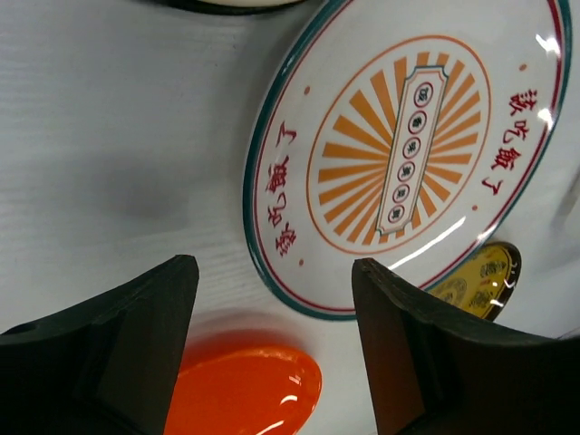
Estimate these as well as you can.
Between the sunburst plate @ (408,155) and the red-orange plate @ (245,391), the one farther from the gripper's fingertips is the red-orange plate.
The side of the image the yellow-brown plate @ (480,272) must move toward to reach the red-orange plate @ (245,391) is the left.
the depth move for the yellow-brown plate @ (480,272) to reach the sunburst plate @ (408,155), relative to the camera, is closer
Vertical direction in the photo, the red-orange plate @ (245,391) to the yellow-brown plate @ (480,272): up.
